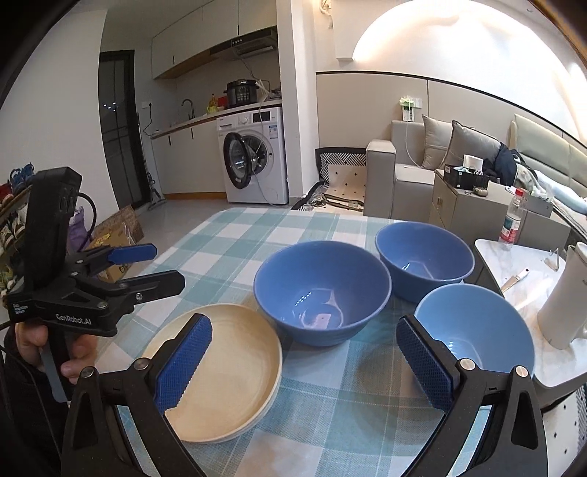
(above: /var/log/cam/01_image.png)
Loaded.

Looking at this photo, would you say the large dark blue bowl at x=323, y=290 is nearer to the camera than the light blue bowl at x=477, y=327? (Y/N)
N.
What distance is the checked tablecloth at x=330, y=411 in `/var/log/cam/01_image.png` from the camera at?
8.0 in.
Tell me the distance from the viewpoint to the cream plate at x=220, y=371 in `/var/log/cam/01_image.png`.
9.5 in.
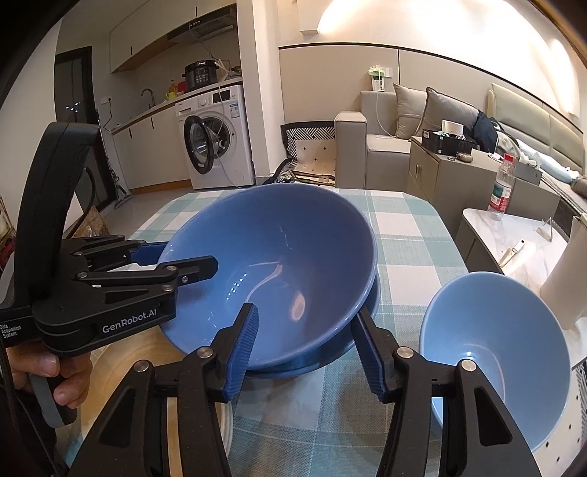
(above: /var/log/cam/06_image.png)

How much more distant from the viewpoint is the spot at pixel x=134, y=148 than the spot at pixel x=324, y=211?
58.6 in.
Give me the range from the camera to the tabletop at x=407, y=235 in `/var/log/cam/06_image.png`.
13.9 in.
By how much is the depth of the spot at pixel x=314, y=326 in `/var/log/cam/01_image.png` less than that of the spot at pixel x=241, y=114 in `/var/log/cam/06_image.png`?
41.2 in.
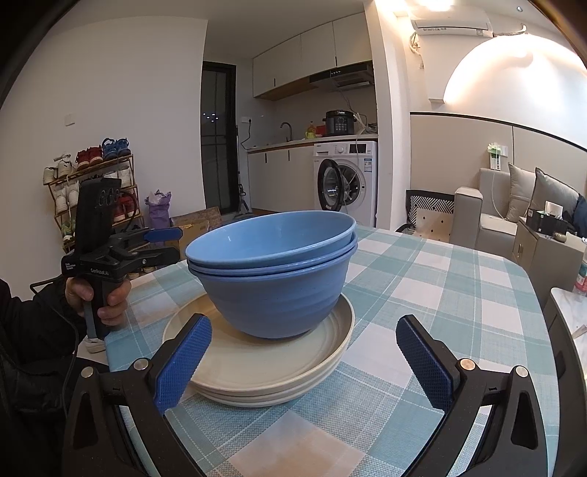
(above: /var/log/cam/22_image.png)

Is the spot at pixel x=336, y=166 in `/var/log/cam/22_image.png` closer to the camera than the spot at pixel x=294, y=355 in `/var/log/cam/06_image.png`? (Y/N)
N.
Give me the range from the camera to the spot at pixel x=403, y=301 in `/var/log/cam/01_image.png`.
13.2 in.
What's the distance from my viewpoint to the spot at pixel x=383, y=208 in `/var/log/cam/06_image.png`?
16.7 in.
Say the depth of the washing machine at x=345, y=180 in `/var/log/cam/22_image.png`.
66.3 in.
